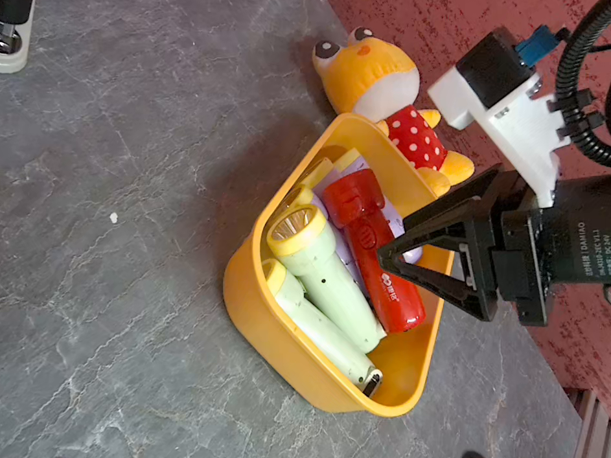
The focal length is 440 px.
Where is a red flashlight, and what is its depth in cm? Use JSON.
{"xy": [353, 199], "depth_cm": 34.2}
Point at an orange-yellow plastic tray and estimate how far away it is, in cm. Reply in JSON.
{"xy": [400, 355], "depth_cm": 34.3}
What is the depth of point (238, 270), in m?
0.29
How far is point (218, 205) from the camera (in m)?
0.36
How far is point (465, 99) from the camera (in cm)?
23.8
